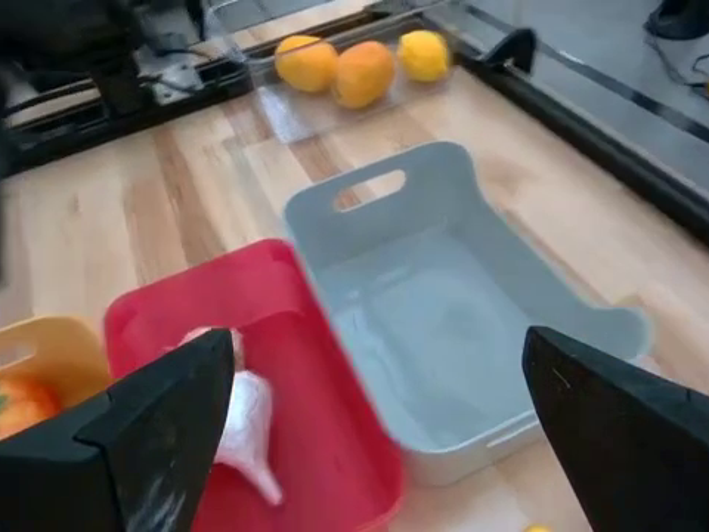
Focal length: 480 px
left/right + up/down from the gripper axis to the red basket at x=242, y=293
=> Left 75 millimeters; down 77 millimeters.
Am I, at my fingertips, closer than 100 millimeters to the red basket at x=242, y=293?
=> No.
